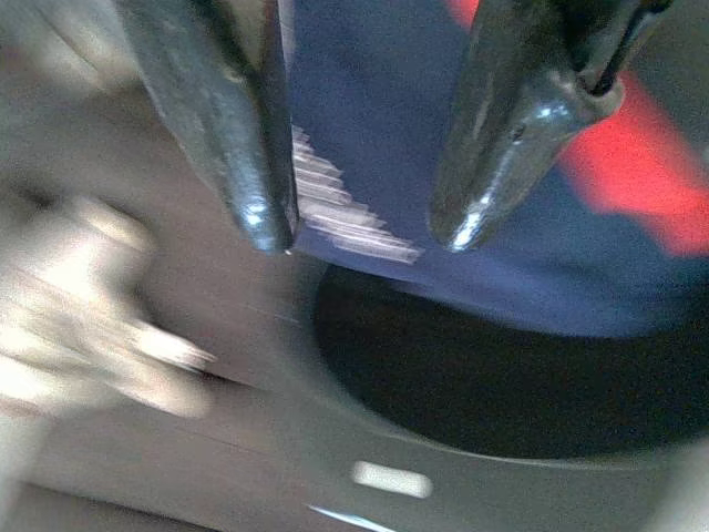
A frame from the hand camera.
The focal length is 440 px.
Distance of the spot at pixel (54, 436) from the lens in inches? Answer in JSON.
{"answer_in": 35.0}
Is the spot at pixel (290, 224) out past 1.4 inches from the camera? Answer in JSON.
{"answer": true}
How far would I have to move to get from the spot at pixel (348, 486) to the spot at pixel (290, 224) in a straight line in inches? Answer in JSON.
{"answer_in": 13.9}
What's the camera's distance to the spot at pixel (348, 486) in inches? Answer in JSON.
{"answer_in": 14.9}
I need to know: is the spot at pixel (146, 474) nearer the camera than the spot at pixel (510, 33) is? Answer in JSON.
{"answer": false}
